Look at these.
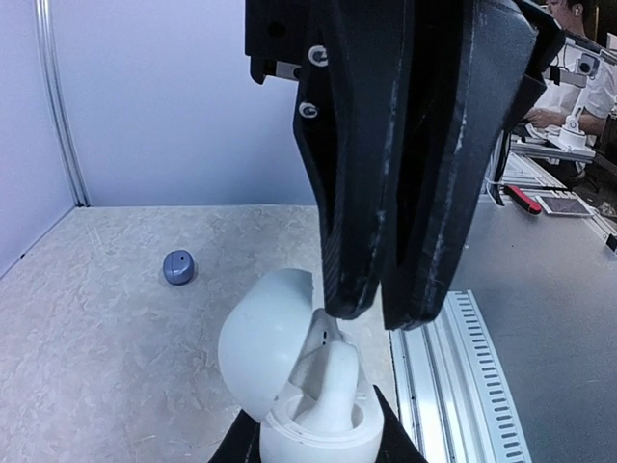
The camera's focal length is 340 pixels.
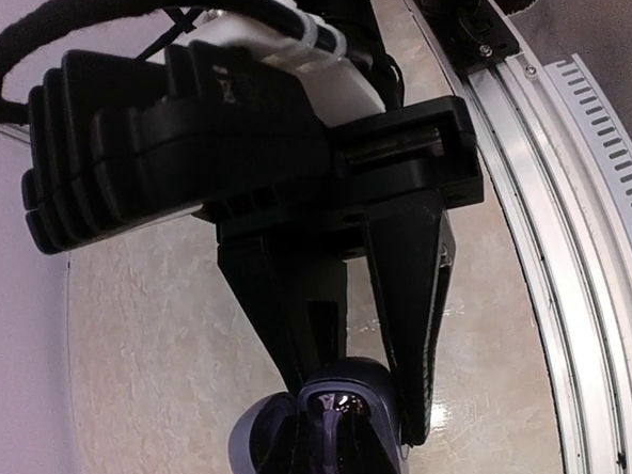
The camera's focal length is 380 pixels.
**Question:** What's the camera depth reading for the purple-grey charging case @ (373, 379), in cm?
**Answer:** 9.7cm

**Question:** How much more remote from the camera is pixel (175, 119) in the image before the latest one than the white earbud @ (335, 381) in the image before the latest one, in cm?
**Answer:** 60.5cm

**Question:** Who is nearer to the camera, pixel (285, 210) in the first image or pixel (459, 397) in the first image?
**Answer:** Pixel (459, 397) in the first image

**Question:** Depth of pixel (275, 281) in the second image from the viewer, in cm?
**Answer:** 11.3cm

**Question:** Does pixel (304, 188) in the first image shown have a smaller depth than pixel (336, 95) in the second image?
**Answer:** No

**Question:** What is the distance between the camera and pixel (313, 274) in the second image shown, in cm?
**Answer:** 13.3cm

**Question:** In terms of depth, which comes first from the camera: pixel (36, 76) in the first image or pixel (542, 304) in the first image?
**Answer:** Pixel (542, 304) in the first image

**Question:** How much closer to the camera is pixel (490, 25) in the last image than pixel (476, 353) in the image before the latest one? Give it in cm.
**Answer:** 4.8cm

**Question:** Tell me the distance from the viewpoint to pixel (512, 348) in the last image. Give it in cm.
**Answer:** 24.3cm

